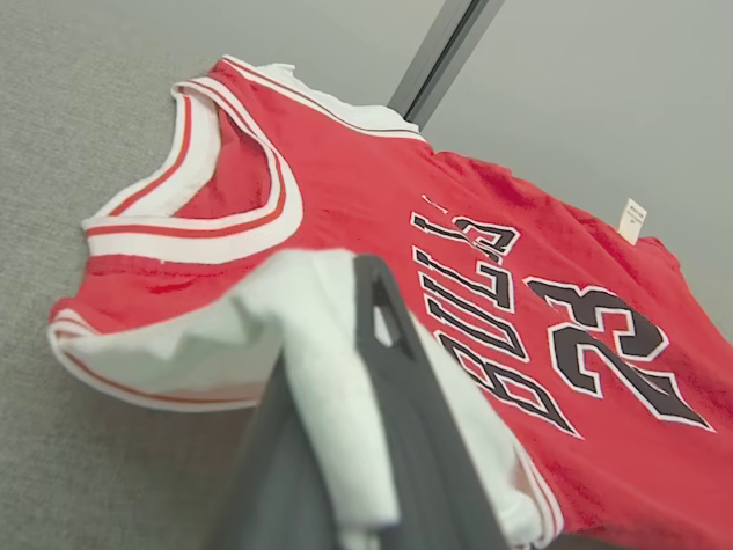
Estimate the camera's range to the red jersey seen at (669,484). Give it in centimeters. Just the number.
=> 26.2
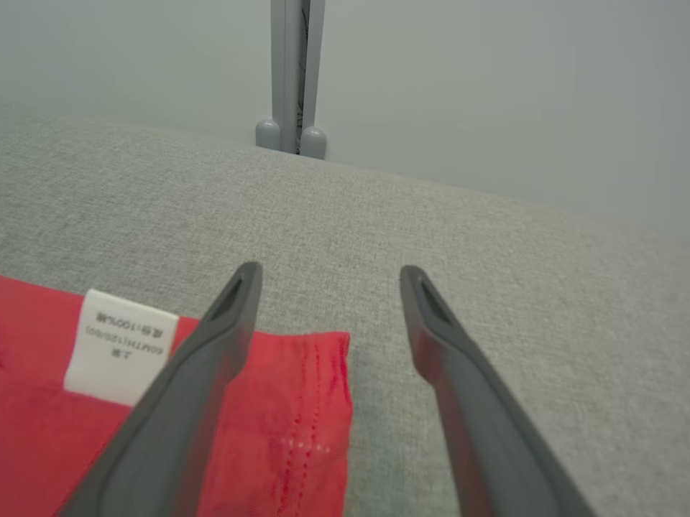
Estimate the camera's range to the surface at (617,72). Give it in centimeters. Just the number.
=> 39.6
